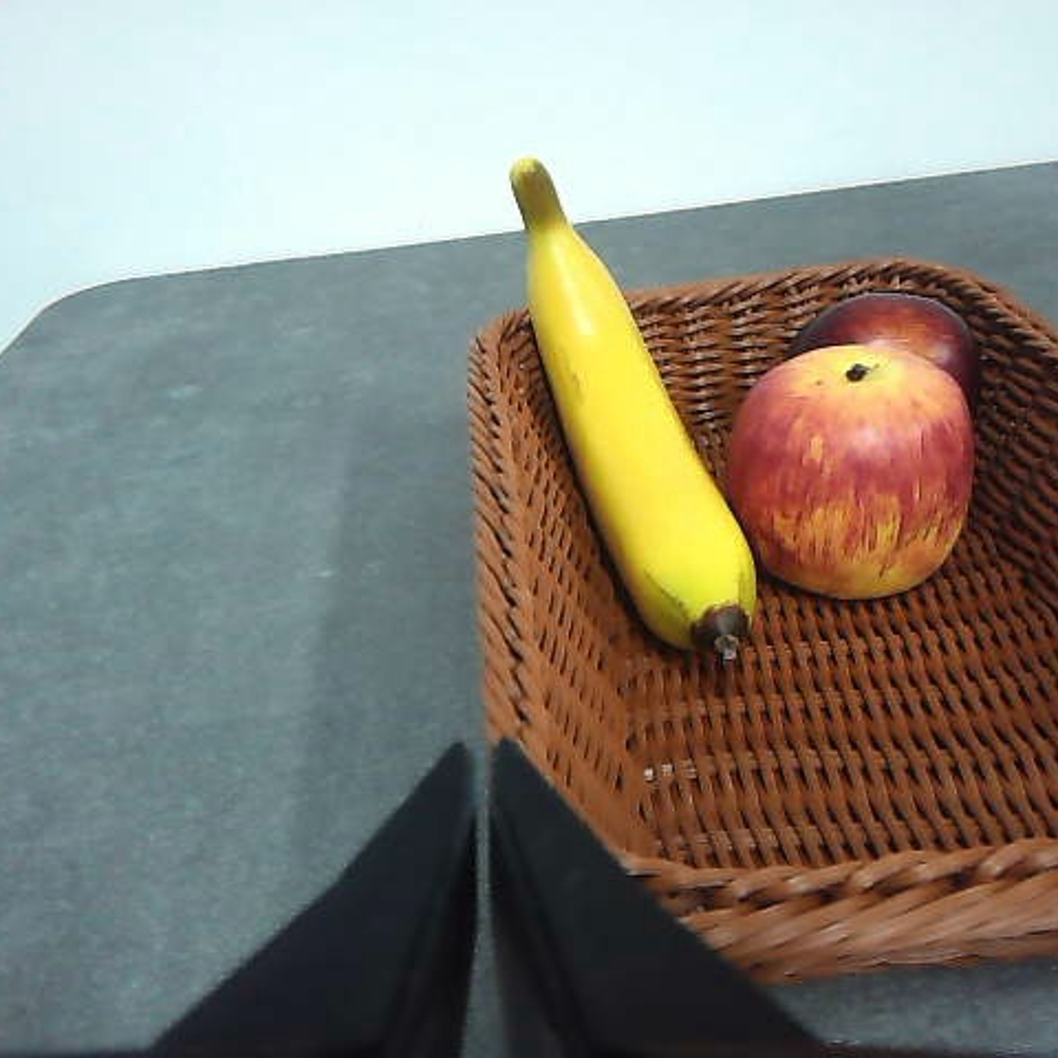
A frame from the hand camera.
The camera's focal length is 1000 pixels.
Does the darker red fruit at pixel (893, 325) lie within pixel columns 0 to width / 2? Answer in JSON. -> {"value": "no"}
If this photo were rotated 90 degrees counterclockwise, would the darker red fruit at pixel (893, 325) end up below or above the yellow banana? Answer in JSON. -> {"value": "above"}
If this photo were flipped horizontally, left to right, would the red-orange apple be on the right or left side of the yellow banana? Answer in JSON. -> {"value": "left"}
